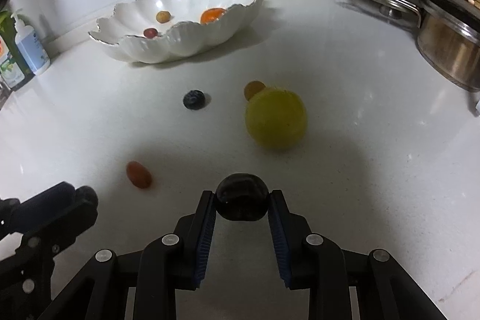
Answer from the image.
For the glossy dark fruit @ (241, 198), the width is 27 millimetres.
For the green fruit @ (276, 119), the width is 46 millimetres.
The camera sees the green fruit @ (276, 119) at a depth of 155 millimetres.
The distance between the camera and the dark round fruit @ (194, 100) comes out to 217 millimetres.
When the scalloped bowl @ (182, 37) and the glossy dark fruit @ (241, 198) are compared by distance to the camera, the closer is the glossy dark fruit.
